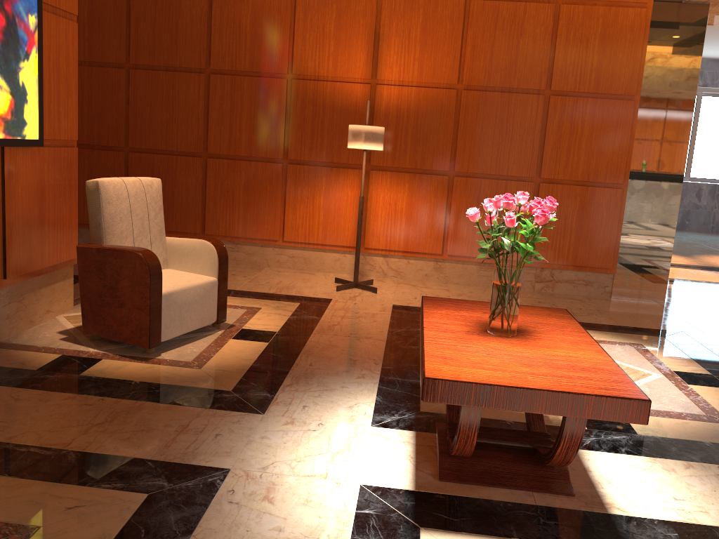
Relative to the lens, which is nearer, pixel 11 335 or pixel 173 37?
pixel 11 335

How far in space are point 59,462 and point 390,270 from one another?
4.08 m

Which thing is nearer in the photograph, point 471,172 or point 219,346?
point 219,346

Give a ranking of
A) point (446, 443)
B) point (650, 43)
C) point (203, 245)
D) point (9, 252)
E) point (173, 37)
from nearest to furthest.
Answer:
point (446, 443) → point (9, 252) → point (203, 245) → point (650, 43) → point (173, 37)

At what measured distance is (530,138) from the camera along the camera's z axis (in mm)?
5765

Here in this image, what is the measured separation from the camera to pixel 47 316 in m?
4.05

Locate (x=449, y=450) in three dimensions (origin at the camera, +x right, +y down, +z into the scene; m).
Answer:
(0.36, 0.84, 2.53)

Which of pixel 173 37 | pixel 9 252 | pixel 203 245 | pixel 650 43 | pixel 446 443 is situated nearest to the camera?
pixel 446 443

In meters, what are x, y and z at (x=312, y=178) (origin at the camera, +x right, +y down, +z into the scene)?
(-0.45, -0.64, 6.02)

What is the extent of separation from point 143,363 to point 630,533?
8.20 ft

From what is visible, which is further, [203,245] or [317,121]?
[317,121]

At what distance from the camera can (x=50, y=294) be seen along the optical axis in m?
4.07

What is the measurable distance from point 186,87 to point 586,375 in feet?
16.3

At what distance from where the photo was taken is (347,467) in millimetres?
2472

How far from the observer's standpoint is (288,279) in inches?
227

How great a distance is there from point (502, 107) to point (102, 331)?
12.9ft

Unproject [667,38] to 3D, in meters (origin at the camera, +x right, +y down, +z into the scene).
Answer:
(2.75, -1.84, 5.56)

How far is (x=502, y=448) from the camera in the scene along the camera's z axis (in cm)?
261

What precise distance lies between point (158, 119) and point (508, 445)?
15.8 ft

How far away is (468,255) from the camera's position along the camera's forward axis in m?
5.98

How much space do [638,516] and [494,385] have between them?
840 millimetres

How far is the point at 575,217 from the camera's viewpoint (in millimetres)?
5833

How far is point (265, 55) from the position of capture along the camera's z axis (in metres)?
5.89
